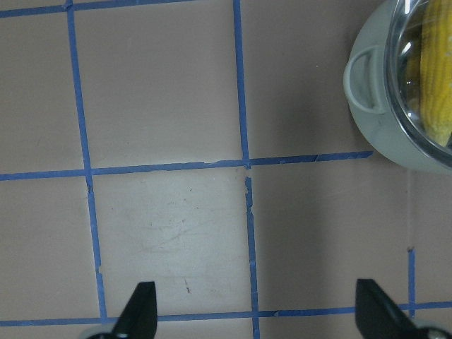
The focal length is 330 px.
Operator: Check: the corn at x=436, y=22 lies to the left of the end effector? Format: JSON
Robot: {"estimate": false}
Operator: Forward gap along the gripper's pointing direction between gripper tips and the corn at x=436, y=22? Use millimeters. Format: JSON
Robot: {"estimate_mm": 240}
